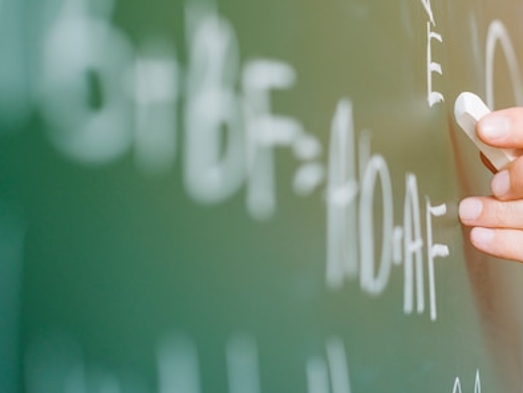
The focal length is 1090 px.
lens-to-piece of chalk distance = 47.4 cm
point column 356, row 278 distance from viewpoint = 39.7 cm
point column 7, row 311 camera depth = 28.8 cm
point column 104, row 240 depth value = 30.5 cm
Euclidean point column 356, row 278–the piece of chalk at pixel column 469, row 124 = 10.9 cm
range to point column 132, row 255 = 31.0 cm
point column 104, row 240 ↔ point column 7, row 311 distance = 3.3 cm
